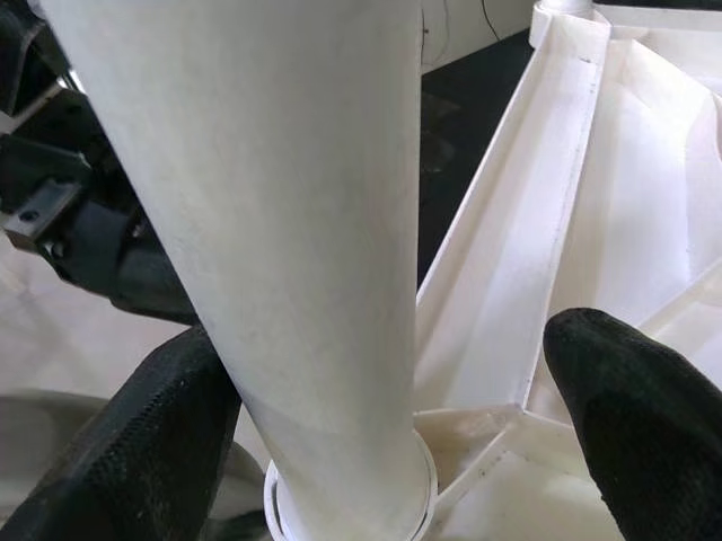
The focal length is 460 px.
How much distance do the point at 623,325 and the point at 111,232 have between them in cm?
17.1

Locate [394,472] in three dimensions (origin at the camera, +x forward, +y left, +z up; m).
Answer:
(0.092, -0.007, -0.042)

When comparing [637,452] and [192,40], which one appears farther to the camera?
[637,452]

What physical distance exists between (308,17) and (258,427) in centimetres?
6.5

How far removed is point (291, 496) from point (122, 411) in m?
0.05

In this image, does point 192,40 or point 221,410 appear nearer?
point 192,40

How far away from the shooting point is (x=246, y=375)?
0.237 feet

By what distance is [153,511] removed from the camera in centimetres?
6.3

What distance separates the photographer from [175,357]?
0.07 metres

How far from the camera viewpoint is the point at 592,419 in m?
0.08

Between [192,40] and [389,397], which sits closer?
[192,40]

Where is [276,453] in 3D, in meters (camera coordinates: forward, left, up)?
(0.083, 0.015, -0.034)

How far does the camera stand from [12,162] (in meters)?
0.17

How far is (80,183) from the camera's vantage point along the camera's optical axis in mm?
171

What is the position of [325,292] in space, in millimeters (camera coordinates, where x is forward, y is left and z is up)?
(60, 5, -4)

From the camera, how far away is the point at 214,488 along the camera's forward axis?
7.5 cm

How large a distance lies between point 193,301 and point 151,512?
0.03 m

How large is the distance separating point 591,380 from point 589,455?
0.53 inches

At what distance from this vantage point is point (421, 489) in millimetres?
103

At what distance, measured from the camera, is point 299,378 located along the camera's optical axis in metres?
0.07

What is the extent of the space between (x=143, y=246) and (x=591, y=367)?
0.532 ft
